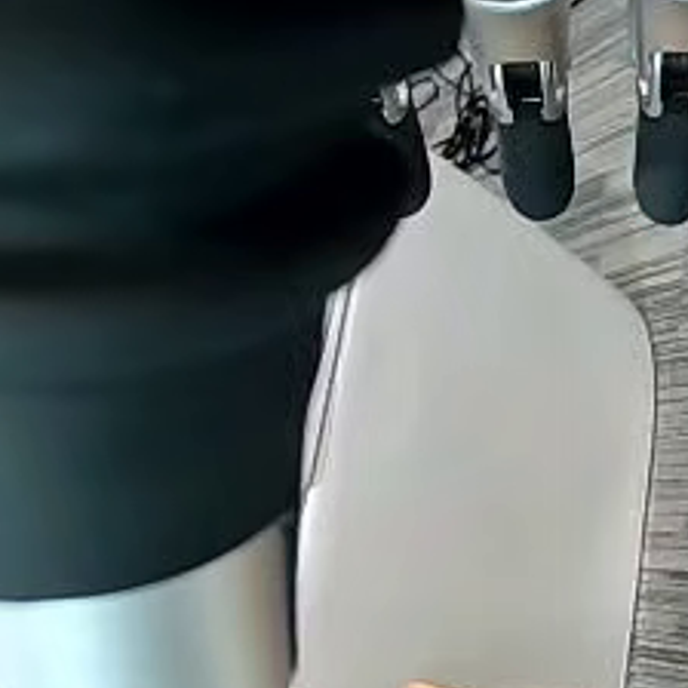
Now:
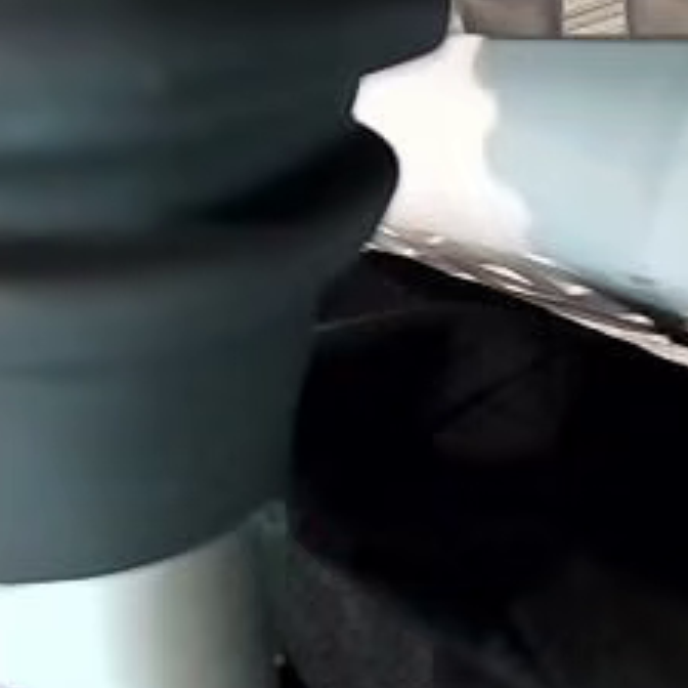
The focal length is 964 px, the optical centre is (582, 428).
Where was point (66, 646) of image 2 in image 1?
on the gripper
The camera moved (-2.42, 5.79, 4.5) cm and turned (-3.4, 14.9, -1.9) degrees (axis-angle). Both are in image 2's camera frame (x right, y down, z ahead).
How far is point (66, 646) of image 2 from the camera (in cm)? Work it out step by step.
Match in image 1: it moves with the camera, so can't triangulate
Estimated depth ≈ 5.3 cm
